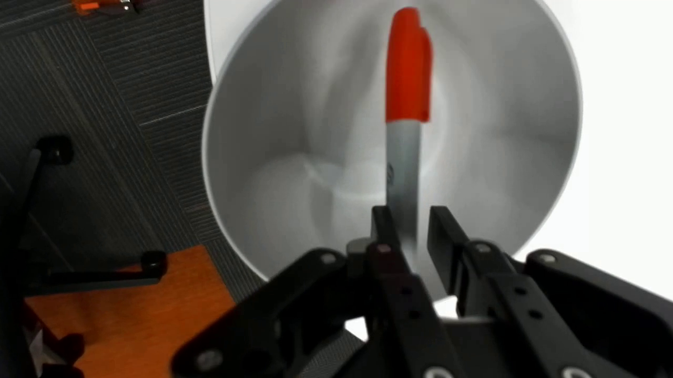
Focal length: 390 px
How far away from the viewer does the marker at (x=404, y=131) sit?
0.154 meters from the camera.
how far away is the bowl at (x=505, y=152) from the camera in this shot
Estimated at 0.215 meters.
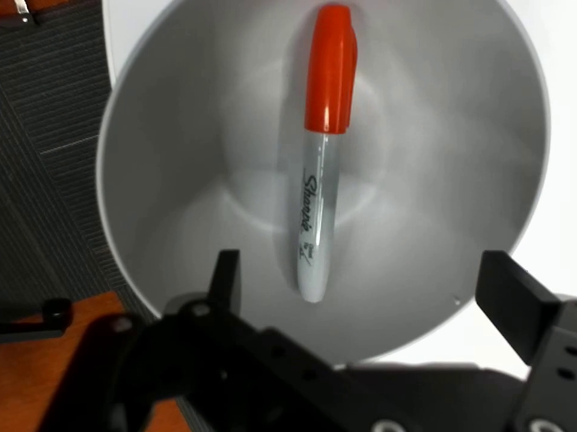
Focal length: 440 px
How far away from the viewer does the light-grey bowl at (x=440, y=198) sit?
0.220 meters from the camera.
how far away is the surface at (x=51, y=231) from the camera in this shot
Estimated at 1.002 meters.
